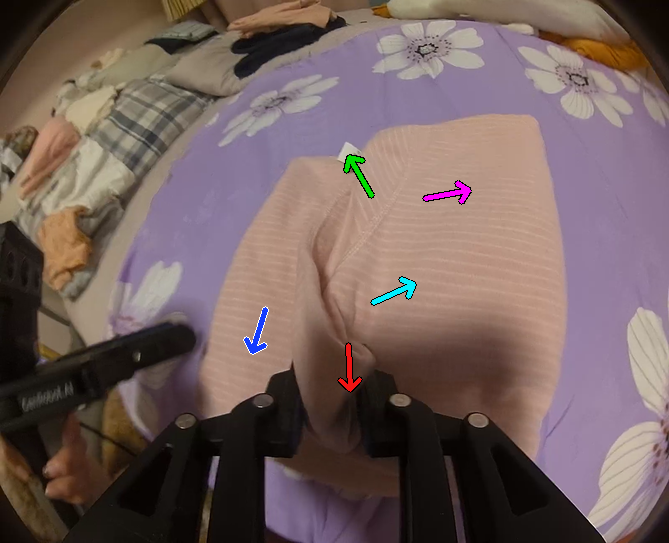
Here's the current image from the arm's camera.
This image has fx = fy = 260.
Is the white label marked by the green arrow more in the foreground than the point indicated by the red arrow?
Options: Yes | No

No

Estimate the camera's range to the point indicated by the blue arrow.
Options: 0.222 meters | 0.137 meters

0.137 meters

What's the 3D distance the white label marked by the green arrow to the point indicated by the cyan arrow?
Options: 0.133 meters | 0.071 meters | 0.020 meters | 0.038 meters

0.133 meters

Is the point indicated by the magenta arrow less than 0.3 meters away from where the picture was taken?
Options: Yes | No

Yes

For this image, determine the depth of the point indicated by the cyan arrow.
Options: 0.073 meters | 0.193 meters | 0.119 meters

0.119 meters

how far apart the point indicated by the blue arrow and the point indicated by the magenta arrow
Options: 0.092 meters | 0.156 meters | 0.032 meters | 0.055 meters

0.156 meters

